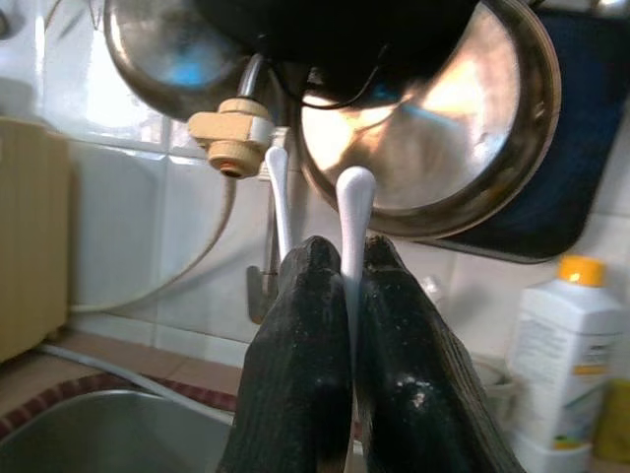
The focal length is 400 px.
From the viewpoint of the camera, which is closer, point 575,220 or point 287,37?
point 287,37

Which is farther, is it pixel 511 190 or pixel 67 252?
pixel 67 252

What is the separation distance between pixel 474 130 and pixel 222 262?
0.343m

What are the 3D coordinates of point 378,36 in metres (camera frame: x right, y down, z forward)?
(0.052, -0.160, 0.330)

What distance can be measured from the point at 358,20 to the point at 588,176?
0.280 meters

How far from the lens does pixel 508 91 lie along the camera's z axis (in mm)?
358

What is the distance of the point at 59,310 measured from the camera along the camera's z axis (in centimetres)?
53.1

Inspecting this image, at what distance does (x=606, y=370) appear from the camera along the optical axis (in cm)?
39.7

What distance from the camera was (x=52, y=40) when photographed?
0.534m

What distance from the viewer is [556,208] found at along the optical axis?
410mm

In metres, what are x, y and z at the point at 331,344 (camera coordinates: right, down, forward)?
(0.002, 0.018, 0.061)

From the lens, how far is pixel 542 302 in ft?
1.335

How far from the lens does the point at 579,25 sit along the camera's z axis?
1.257ft

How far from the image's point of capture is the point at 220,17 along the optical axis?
0.331 m

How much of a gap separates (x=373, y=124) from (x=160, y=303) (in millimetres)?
374

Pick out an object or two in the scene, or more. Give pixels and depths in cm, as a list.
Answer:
- white handle (352, 211): 7.8 cm

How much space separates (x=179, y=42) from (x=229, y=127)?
14.5 centimetres

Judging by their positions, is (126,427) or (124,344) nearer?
(126,427)
